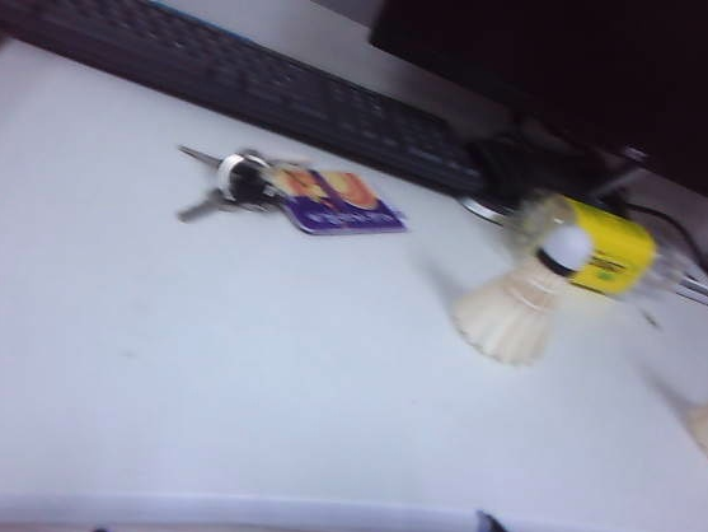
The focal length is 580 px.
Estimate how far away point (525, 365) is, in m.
0.36
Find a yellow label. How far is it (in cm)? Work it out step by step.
Location: (624, 253)
Opposite edges: (588, 287), (614, 215)
Size in the image = √((614 − 588)² + (287 − 215)²) = 77 px
Real size ≈ 6.1 cm
Distance from the camera = focal length × real size / size in the image = 580 × 6.1 / 77 = 45.9 cm
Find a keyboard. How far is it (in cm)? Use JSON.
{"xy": [141, 41], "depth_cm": 41.3}
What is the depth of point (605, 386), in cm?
38.9
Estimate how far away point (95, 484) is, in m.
0.19
